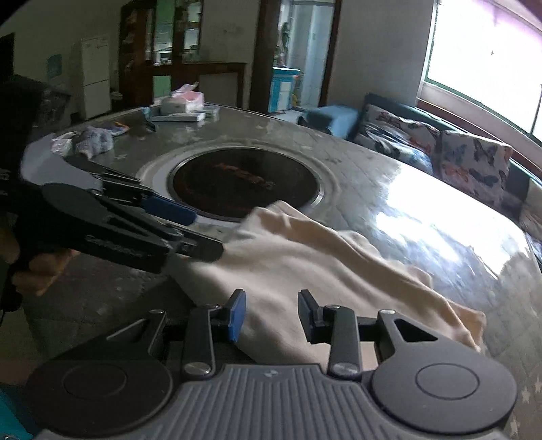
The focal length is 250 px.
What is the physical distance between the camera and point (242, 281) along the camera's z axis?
0.193 meters

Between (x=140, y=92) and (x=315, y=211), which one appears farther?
(x=140, y=92)

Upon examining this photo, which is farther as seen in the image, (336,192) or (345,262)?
(336,192)

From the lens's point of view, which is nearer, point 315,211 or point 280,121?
point 315,211

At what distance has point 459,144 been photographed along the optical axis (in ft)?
4.497

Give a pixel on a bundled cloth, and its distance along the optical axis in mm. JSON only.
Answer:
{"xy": [95, 140], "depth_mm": 379}

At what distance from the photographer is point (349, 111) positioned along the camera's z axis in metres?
1.599

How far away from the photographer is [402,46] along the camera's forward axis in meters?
1.364

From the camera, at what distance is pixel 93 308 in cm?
17.3

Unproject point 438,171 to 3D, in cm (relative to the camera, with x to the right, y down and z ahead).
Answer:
(122.5, -46.2, 151.1)

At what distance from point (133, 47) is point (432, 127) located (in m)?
4.184

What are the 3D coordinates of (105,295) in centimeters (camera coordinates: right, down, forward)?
(-15.0, 5.5, 18.6)

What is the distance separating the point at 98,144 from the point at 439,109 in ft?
8.068

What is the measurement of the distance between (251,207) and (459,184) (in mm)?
1776

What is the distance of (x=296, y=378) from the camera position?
0.051 meters

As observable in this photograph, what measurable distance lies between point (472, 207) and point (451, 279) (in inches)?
11.96

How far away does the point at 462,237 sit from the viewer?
0.325 metres

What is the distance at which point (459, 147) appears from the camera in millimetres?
1377
